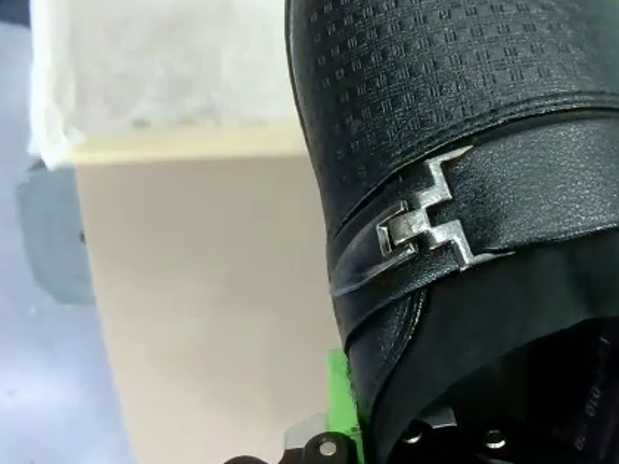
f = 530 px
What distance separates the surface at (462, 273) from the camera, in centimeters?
8.7
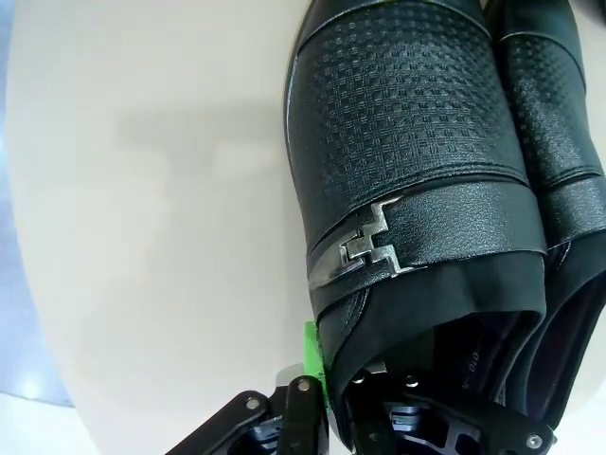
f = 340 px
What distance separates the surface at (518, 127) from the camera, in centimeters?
12.6
